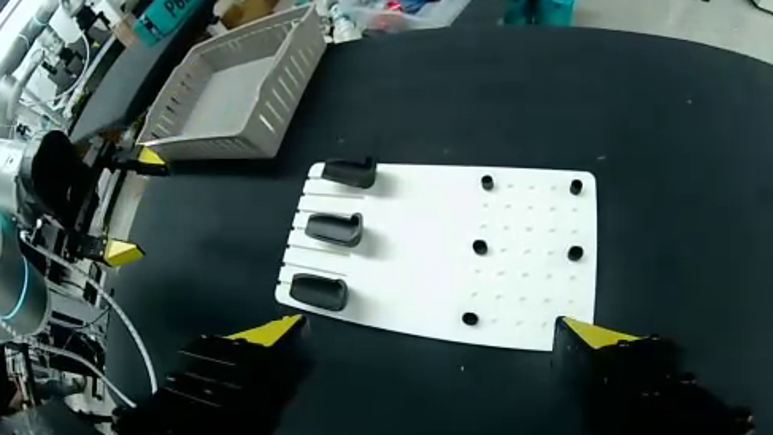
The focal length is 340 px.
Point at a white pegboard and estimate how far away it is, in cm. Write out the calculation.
Location: (413, 275)
Opposite edges: (434, 337), (441, 167)
Size in the image = √((441 - 434)² + (337 - 167)²) = 170 px
Real size ≈ 15.8 cm
Depth = focal length × real size / size in the image = 340 × 15.8 / 170 = 31.6 cm
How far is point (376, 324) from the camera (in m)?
0.28
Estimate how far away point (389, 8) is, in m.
0.60
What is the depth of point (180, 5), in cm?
89.5
